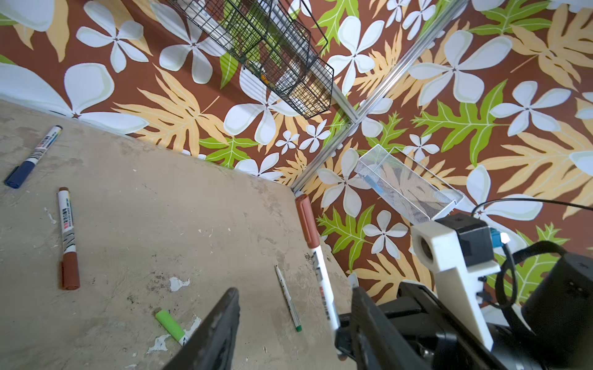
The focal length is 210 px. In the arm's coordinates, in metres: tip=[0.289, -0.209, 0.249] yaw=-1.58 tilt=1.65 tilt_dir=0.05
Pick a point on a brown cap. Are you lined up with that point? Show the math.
Brown cap: at (303, 204)
Where the gripper would land if it went straight down: below the picture
Gap right in the picture ~ 0.003 m
Gap up in the picture ~ 0.079 m
Picture right, in the arm's axes = (cos(yaw), sin(yaw)) = (cos(-1.58), sin(-1.58)) = (-0.009, -1.000)
Picture up, in the arm's axes = (-sin(yaw), cos(yaw)) = (1.000, -0.009)
Move = gap right * picture right + gap up * picture up = 0.003 * (-0.009, -1.000) + 0.079 * (1.000, -0.009) = (0.079, -0.004) m
New position = tip + move = (0.289, -0.209) + (0.079, -0.004) = (0.368, -0.213) m
Length of the move = sqrt(0.079**2 + (-0.004)**2) = 0.079 m
Lined up (within 0.02 m)? 0.079 >= 0.02, so no
